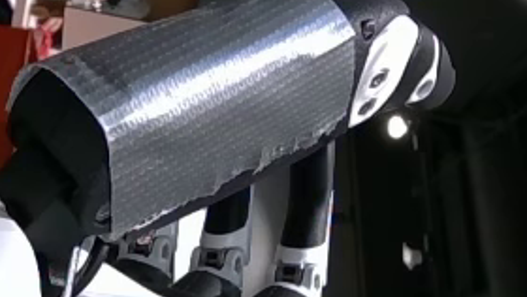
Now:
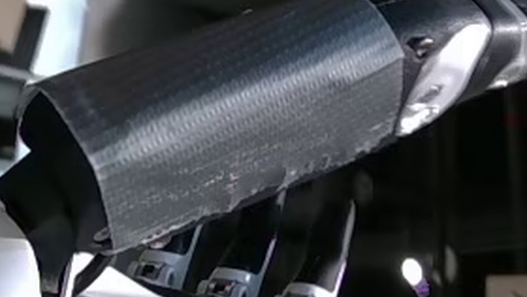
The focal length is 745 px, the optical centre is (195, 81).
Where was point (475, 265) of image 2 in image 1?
out of view
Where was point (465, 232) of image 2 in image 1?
out of view
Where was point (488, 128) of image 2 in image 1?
out of view
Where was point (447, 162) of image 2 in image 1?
out of view
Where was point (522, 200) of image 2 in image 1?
out of view
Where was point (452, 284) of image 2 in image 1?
out of view
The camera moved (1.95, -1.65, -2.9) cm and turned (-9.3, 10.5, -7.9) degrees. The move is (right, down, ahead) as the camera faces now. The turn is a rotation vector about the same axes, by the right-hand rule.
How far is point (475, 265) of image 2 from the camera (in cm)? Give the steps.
In image 1: out of view, so can't triangulate
Depth by eye ≈ 421.6 cm
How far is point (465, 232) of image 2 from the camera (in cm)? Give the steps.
In image 1: out of view, so can't triangulate
Depth by eye ≈ 433.2 cm
